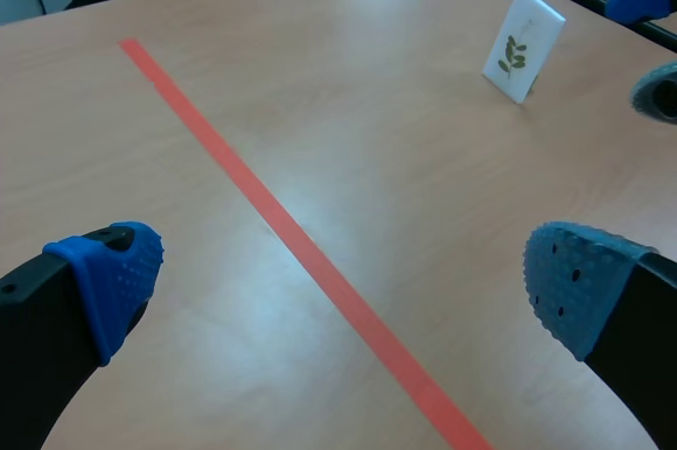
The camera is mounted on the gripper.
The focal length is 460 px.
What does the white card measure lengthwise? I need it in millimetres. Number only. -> 91
